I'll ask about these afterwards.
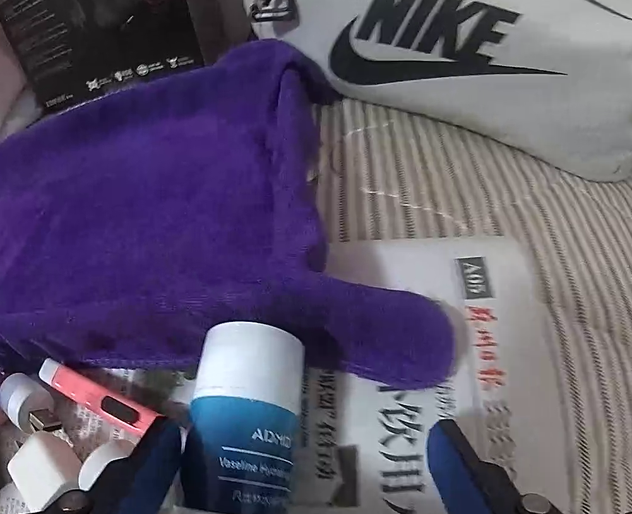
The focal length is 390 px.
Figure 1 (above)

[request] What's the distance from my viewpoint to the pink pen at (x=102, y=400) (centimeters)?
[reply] 12.7
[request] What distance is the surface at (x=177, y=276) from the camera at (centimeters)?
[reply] 17.4
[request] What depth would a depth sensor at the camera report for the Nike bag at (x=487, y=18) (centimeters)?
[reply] 17.1
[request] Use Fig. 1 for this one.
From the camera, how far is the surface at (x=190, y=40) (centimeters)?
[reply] 31.9
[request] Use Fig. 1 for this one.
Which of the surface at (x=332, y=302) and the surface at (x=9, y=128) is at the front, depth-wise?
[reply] surface at (x=332, y=302)
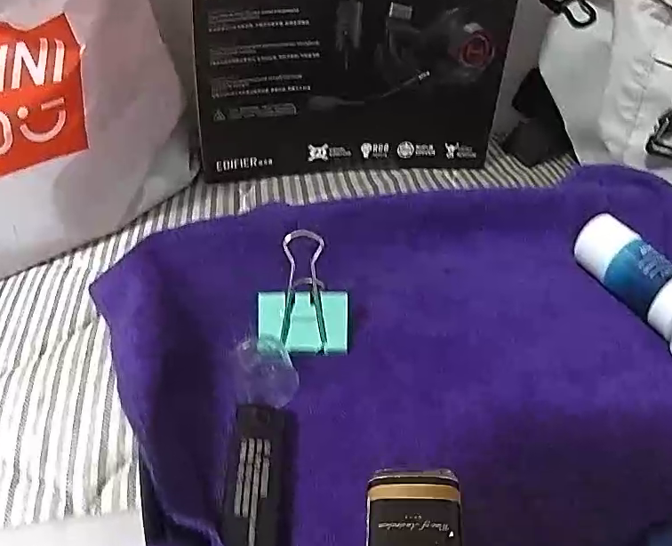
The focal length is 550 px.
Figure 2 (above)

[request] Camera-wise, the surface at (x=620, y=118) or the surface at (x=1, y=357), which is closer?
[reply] surface at (x=1, y=357)
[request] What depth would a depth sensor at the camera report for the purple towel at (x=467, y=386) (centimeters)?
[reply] 23.2
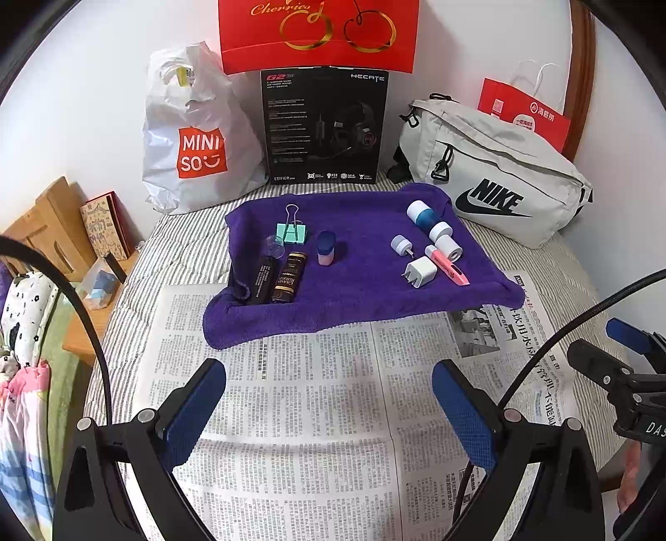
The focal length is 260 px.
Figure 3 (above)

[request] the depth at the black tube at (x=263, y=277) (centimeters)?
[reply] 29.9
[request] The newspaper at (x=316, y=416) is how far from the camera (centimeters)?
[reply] 21.3
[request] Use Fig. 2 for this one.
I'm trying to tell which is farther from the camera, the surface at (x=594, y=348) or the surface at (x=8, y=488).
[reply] surface at (x=594, y=348)
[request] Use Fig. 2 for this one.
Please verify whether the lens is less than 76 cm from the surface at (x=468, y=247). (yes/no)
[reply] Yes
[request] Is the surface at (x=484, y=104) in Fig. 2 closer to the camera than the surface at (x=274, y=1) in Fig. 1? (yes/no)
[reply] No
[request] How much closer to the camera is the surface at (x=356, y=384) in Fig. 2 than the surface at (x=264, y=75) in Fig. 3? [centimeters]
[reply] 6.0
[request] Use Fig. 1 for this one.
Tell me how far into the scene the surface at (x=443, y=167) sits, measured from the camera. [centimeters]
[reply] 21.7
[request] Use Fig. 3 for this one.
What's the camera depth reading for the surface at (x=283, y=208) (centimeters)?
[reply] 37.5
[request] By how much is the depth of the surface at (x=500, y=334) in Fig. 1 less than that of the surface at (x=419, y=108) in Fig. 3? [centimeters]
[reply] 21.6
